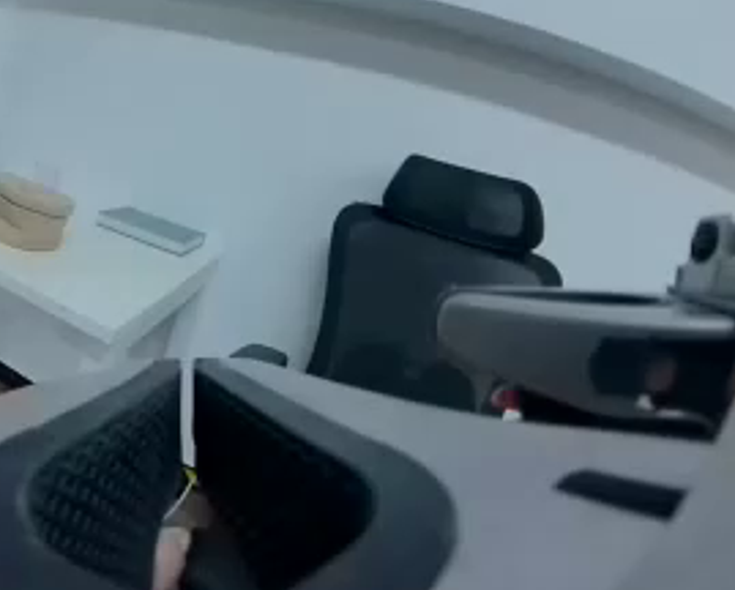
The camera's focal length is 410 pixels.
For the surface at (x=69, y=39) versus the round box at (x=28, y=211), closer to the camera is the round box at (x=28, y=211).
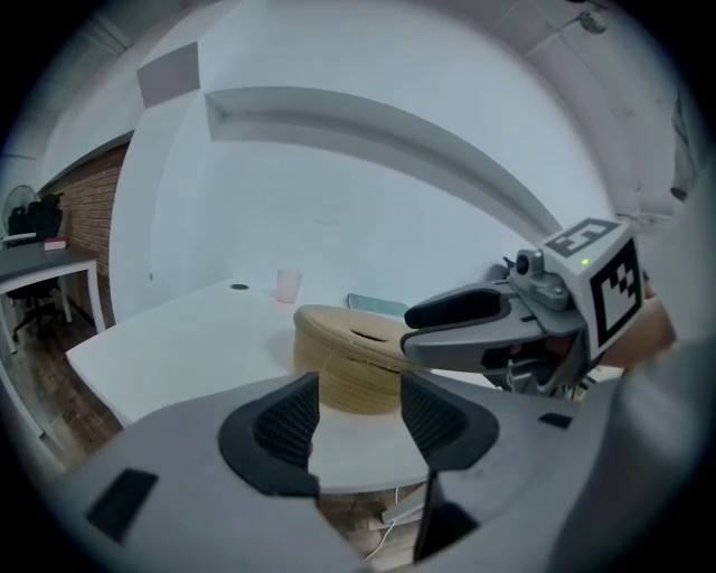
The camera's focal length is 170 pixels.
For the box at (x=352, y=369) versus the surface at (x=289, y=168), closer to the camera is the box at (x=352, y=369).
